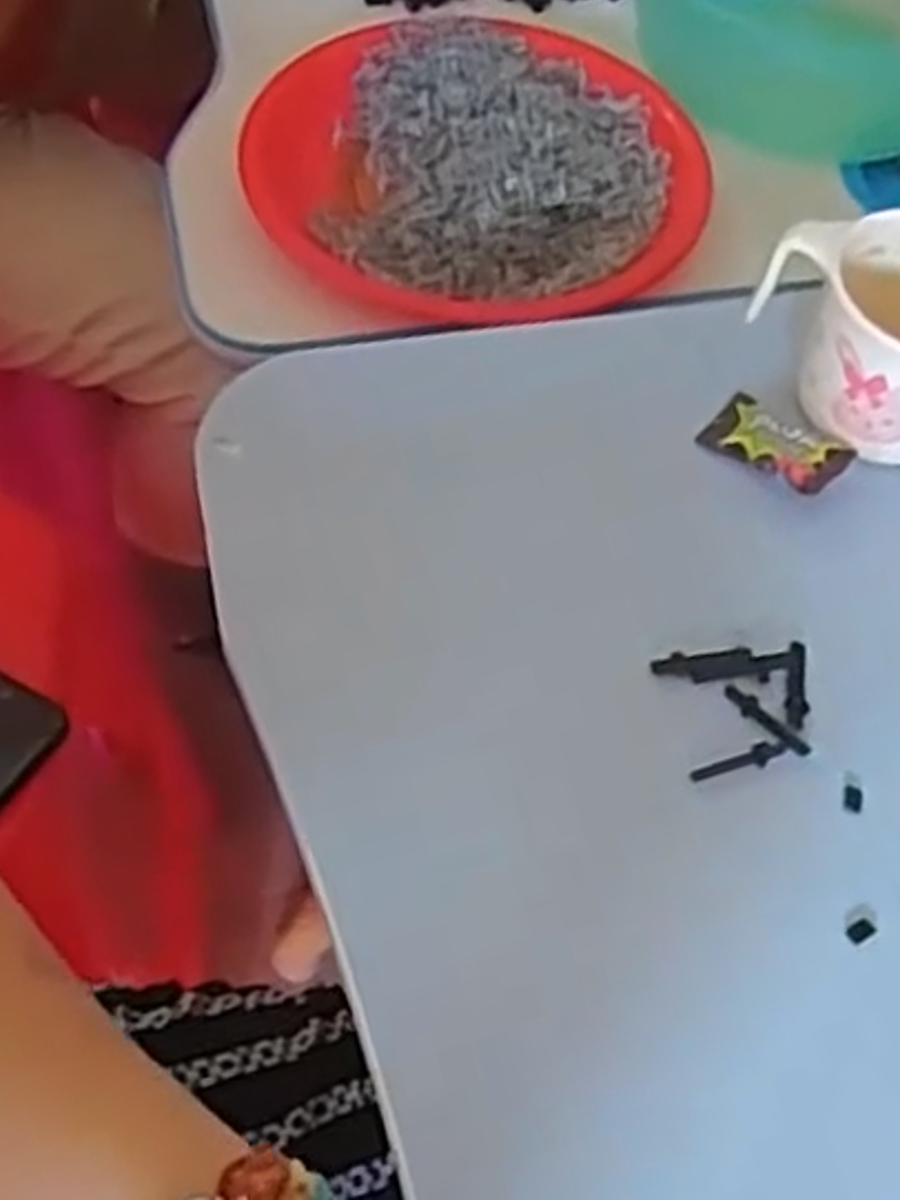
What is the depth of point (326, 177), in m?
0.703
